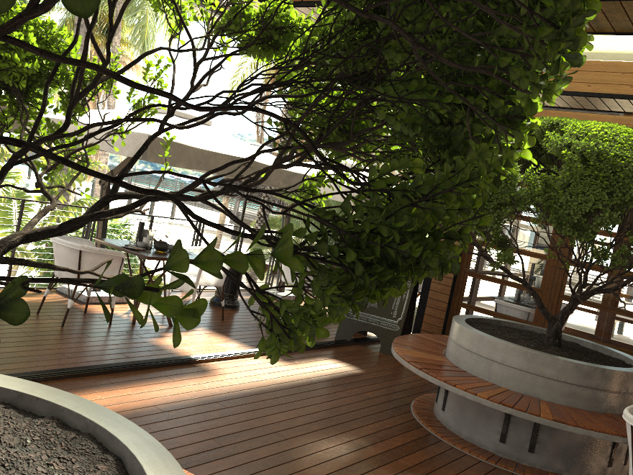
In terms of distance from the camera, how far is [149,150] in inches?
204

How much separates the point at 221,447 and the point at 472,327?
261cm

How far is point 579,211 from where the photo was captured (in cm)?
408

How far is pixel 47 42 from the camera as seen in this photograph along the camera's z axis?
93.9 inches

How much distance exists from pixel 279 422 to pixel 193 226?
398cm

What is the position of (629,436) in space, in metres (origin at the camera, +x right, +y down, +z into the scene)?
(1.83, 1.16, 3.80)

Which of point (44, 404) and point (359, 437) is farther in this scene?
point (359, 437)

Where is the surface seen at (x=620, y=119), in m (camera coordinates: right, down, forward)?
(3.52, -1.36, 7.36)

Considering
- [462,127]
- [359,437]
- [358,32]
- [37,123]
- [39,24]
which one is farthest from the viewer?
[359,437]

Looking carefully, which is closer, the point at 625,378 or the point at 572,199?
the point at 572,199

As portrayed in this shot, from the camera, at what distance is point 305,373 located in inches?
238

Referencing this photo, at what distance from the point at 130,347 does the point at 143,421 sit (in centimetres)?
165

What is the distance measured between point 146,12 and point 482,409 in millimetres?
25058

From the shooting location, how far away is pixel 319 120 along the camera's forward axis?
70.7 inches

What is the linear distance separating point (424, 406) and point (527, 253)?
356 cm

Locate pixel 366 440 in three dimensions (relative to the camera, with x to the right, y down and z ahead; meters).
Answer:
(0.36, 1.46, 4.68)

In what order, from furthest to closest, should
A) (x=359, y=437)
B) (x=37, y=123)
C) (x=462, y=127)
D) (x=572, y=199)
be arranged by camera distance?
(x=359, y=437), (x=572, y=199), (x=37, y=123), (x=462, y=127)

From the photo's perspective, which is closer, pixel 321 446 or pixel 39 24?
pixel 39 24

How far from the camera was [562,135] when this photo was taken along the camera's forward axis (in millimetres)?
4748

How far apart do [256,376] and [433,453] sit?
5.57 feet

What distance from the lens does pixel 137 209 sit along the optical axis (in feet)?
6.76

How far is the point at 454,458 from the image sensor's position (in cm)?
468

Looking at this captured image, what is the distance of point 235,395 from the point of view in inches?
198
